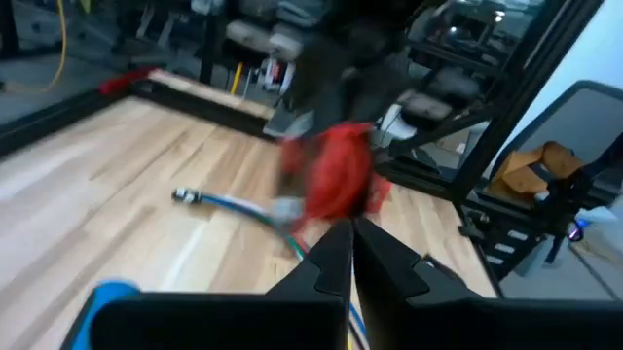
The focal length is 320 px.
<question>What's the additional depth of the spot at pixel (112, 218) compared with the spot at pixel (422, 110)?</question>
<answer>146 mm.</answer>
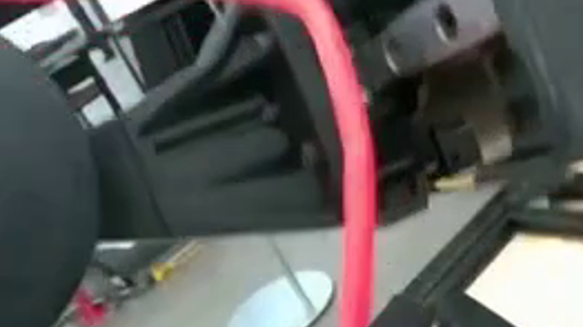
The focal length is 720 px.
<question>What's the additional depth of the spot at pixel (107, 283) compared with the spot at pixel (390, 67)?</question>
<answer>3233 mm.</answer>
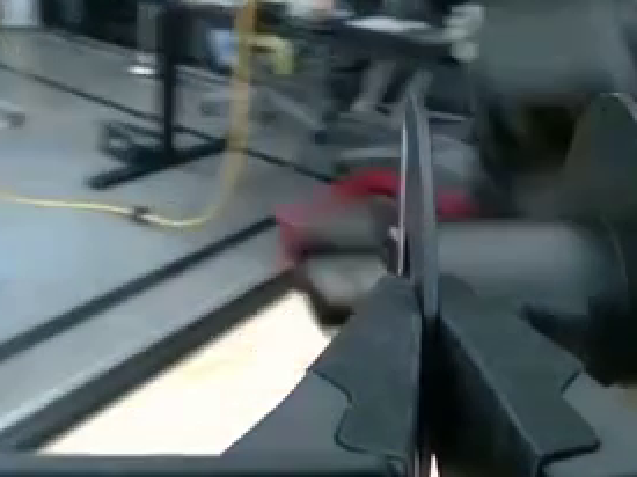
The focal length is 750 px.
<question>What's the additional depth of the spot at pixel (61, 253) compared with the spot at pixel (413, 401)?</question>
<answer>2370 mm.</answer>
